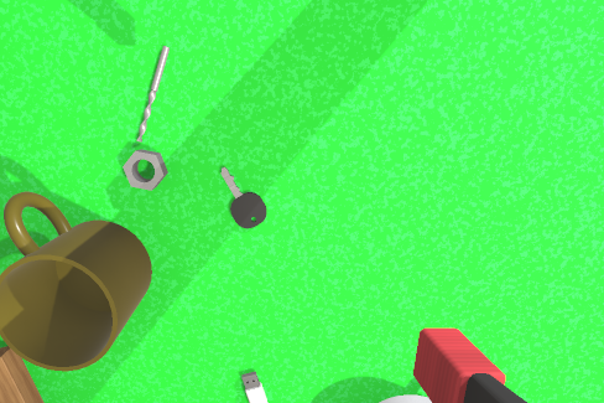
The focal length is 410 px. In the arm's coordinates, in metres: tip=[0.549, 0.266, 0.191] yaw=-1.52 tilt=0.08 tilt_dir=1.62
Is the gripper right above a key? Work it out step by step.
Key: pixel (244, 205)
Going straight down, the gripper lands at: (240, 185)
Gap right in the image ~ 0.004 m
Gap up in the image ~ -0.014 m
Image right, in the arm's axes = (cos(yaw), sin(yaw)) = (cos(-1.52), sin(-1.52)) = (0.051, -0.999)
Image up, in the arm's axes = (-sin(yaw), cos(yaw)) = (0.999, 0.051)
Move = gap right * image right + gap up * image up = 0.004 * (0.051, -0.999) + (-0.014) * (0.999, 0.051) = (-0.014, -0.005) m
New position = tip + move = (0.549, 0.266) + (-0.014, -0.005) = (0.535, 0.261) m
Length of the move = sqrt((-0.014)**2 + (-0.005)**2) = 0.015 m
Lined up (within 0.02 m)? 0.015 < 0.02, so yes
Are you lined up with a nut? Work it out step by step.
Nut: pixel (135, 174)
Going straight down, the gripper lands at: (240, 185)
Gap right in the image ~ -0.075 m
Gap up in the image ~ 0.007 m
Image right, in the arm's axes = (cos(yaw), sin(yaw)) = (cos(-1.52), sin(-1.52)) = (0.051, -0.999)
Image up, in the arm's axes = (-sin(yaw), cos(yaw)) = (0.999, 0.051)
Move = gap right * image right + gap up * image up = -0.075 * (0.051, -0.999) + 0.007 * (0.999, 0.051) = (0.003, 0.075) m
New position = tip + move = (0.549, 0.266) + (0.003, 0.075) = (0.552, 0.341) m
Length of the move = sqrt(0.003**2 + 0.075**2) = 0.075 m
Lined up (within 0.02 m)? 0.075 >= 0.02, so no
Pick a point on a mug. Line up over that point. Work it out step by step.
Mug: pixel (61, 295)
Going straight down, the gripper lands at: (240, 185)
Gap right in the image ~ -0.138 m
Gap up in the image ~ -0.089 m
Image right, in the arm's axes = (cos(yaw), sin(yaw)) = (cos(-1.52), sin(-1.52)) = (0.051, -0.999)
Image up, in the arm's axes = (-sin(yaw), cos(yaw)) = (0.999, 0.051)
Move = gap right * image right + gap up * image up = -0.138 * (0.051, -0.999) + (-0.089) * (0.999, 0.051) = (-0.096, 0.133) m
New position = tip + move = (0.549, 0.266) + (-0.096, 0.133) = (0.453, 0.399) m
Length of the move = sqrt((-0.096)**2 + 0.133**2) = 0.164 m
Lined up to begin with (within 0.02 m)? 0.164 >= 0.02, so no
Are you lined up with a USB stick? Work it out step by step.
USB stick: pixel (255, 392)
Going straight down, the gripper lands at: (240, 185)
Gap right in the image ~ 0.017 m
Gap up in the image ~ -0.171 m
Image right, in the arm's axes = (cos(yaw), sin(yaw)) = (cos(-1.52), sin(-1.52)) = (0.051, -0.999)
Image up, in the arm's axes = (-sin(yaw), cos(yaw)) = (0.999, 0.051)
Move = gap right * image right + gap up * image up = 0.017 * (0.051, -0.999) + (-0.171) * (0.999, 0.051) = (-0.170, -0.026) m
New position = tip + move = (0.549, 0.266) + (-0.170, -0.026) = (0.379, 0.240) m
Length of the move = sqrt((-0.170)**2 + (-0.026)**2) = 0.172 m
Lined up (within 0.02 m)? 0.172 >= 0.02, so no
